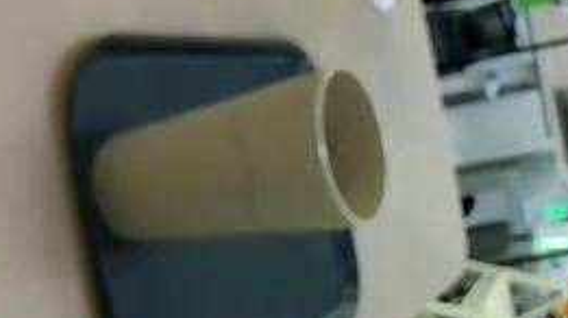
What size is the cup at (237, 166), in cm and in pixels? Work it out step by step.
Real size ≈ 16.9 cm
Opposite edges: (95, 190), (381, 142)
Apparent size = √((381 - 95)² + (190 - 142)²) = 290 px
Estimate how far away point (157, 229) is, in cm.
44.7
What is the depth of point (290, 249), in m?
0.662
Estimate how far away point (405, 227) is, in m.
0.919
